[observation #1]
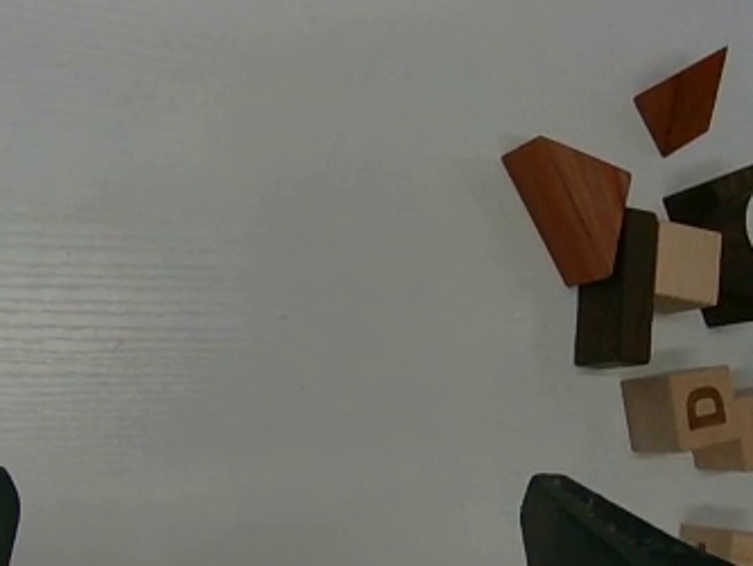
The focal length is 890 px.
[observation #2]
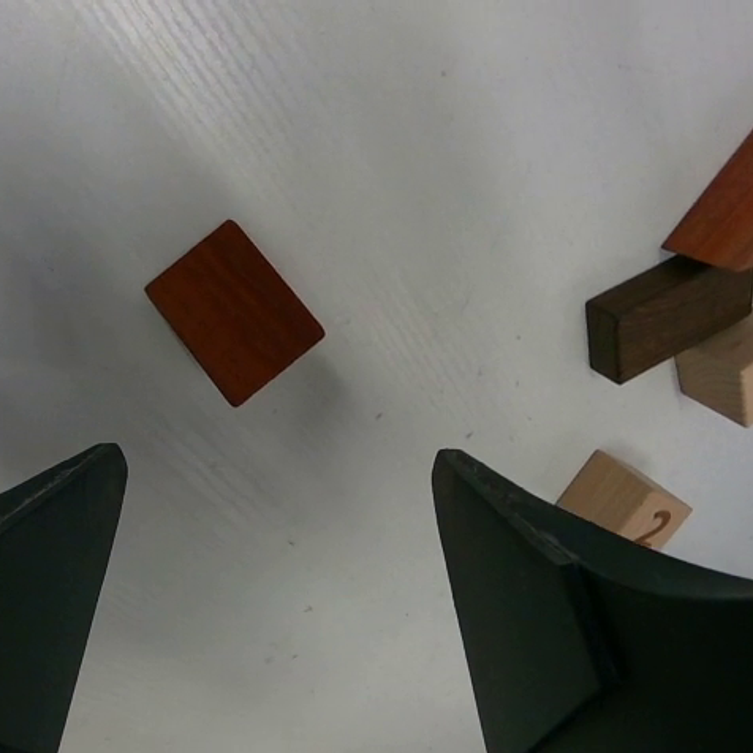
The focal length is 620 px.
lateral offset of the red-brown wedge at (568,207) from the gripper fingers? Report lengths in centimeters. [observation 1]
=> right by 10.5 cm
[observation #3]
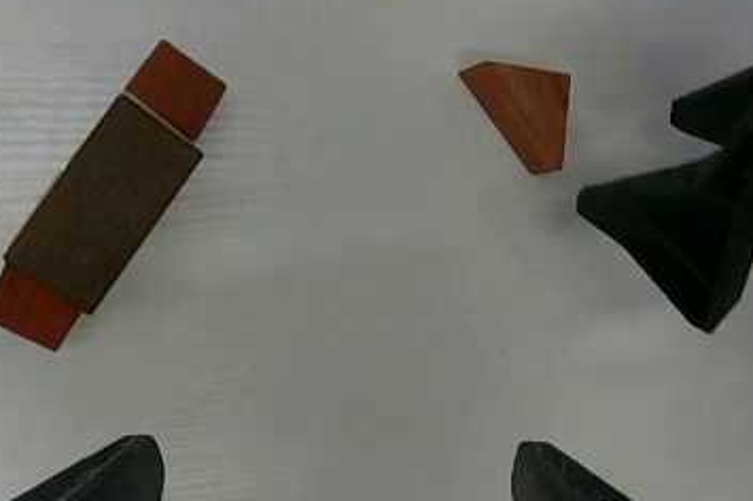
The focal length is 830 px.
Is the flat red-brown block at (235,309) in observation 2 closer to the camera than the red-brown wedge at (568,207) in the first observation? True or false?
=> true
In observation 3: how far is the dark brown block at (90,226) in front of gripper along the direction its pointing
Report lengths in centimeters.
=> roughly 10.2 cm
